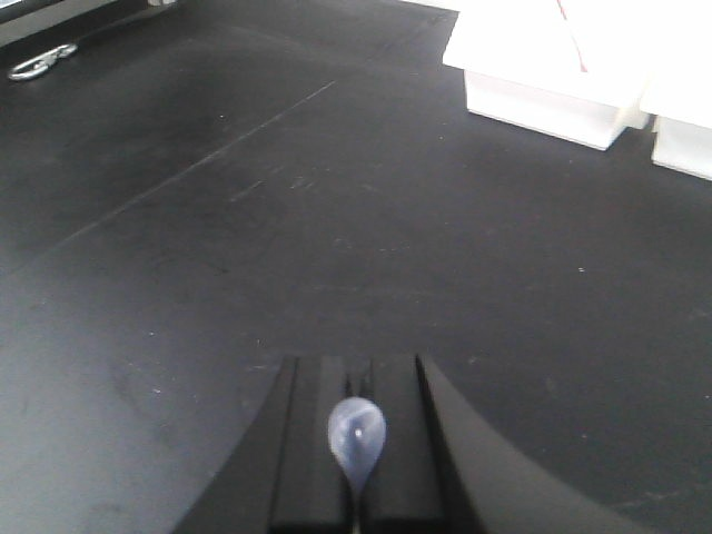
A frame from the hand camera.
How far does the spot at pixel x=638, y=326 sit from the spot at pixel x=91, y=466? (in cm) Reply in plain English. That's roughly 30.0 cm.
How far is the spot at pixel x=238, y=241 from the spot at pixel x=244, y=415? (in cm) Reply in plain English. About 15.0 cm apart.
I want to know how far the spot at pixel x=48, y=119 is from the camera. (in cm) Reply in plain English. Maybe 58.5 cm.
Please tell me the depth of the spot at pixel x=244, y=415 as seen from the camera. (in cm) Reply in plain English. Approximately 29.6 cm.
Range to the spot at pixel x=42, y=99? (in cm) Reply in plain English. About 62.5 cm from the camera.
